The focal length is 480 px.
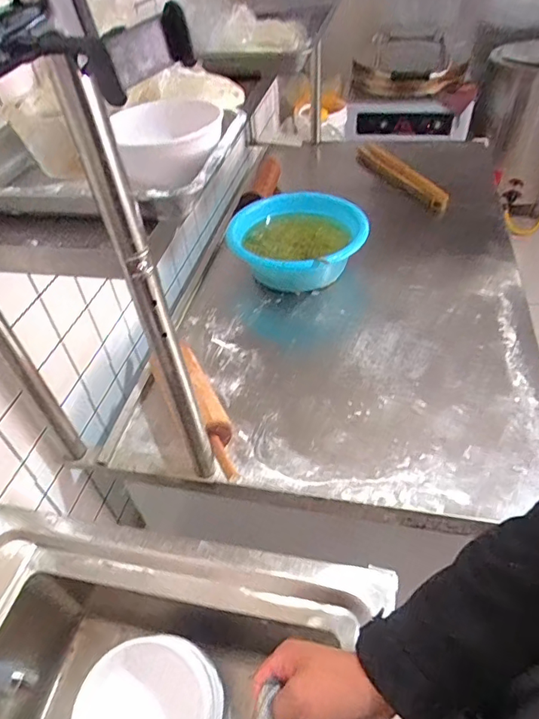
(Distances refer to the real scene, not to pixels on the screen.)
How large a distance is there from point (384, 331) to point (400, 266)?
259 mm

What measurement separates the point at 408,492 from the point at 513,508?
16.1cm

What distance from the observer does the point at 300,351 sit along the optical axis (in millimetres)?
1061

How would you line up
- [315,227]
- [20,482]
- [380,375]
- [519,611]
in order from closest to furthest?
1. [519,611]
2. [20,482]
3. [380,375]
4. [315,227]

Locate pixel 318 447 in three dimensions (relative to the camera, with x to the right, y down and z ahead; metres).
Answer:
(0.088, 0.157, 0.850)

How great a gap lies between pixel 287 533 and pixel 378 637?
454 mm

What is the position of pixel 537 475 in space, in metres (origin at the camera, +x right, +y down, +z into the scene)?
(0.441, 0.191, 0.782)

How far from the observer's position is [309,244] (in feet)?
4.001

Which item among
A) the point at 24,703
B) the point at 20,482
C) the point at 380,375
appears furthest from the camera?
the point at 380,375

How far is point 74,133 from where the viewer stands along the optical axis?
423 mm

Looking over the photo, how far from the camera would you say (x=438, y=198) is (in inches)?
60.03

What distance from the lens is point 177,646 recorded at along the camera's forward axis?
0.580m

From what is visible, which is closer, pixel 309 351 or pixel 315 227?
pixel 309 351

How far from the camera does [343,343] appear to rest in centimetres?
106.3

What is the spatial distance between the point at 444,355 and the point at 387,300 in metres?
0.244

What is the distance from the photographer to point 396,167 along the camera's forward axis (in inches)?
65.19

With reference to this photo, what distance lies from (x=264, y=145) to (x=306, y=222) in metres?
0.877

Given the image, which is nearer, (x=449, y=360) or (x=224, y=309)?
(x=449, y=360)

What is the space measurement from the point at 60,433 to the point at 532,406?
867 millimetres

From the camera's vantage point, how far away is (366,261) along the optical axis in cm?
123.9

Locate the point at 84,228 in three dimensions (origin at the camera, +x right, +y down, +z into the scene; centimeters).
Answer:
(-22.7, -16.1, 58.5)

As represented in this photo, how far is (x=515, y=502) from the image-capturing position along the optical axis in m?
0.756

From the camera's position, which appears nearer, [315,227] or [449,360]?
[449,360]
